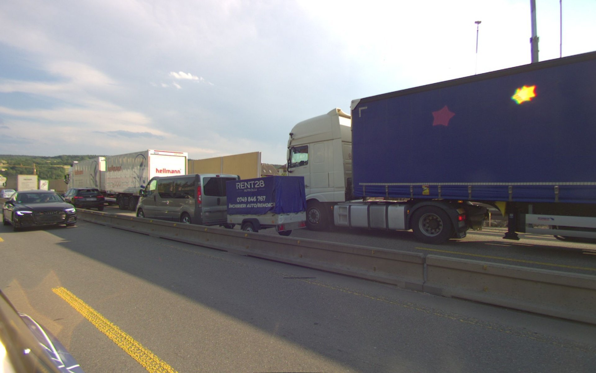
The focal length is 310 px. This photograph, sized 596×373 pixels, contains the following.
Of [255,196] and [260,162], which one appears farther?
[260,162]

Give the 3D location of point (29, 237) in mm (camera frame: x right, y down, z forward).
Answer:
(-8531, 1620, 9991)

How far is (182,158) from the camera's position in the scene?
65.0 feet

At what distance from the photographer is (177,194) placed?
1061 centimetres

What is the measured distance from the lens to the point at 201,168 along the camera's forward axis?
99.4ft

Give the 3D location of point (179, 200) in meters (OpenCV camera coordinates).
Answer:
(-3.74, 0.49, 10.20)

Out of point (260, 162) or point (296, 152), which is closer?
point (296, 152)

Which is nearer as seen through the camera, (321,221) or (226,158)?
(321,221)

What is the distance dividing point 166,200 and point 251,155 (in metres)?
15.0

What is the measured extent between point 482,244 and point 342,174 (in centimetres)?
408

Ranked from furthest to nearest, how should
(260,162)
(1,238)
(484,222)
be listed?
(260,162) > (1,238) > (484,222)

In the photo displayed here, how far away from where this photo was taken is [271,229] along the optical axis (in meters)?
7.66

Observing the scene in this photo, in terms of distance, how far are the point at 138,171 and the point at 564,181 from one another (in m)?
20.1

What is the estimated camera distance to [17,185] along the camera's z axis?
50064 mm

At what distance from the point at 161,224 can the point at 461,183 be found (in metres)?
8.20

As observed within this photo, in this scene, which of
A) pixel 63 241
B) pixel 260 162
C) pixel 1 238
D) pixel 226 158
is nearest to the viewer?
pixel 63 241

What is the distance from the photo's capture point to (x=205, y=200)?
920 cm

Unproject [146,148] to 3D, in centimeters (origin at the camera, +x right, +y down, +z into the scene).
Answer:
(-872, -214, 1835)

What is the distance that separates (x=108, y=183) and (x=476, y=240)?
2370cm

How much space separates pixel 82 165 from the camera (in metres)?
27.2

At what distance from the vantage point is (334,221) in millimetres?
9761

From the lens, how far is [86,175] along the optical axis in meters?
26.5

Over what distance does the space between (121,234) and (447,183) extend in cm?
992
